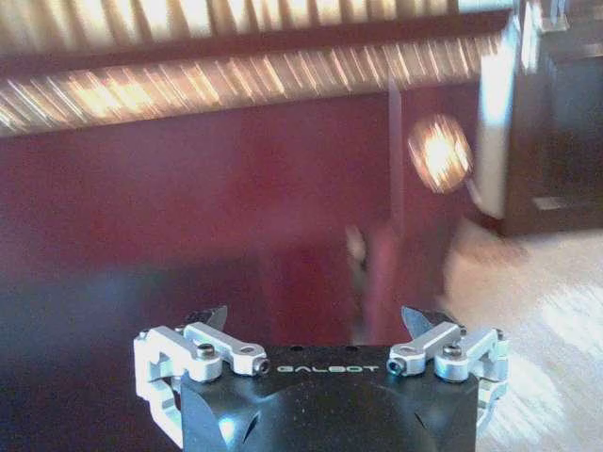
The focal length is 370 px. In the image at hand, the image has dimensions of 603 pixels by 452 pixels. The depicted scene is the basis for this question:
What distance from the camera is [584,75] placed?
4.586 ft

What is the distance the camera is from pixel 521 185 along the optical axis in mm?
1589

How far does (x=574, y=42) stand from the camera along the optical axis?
135.7cm
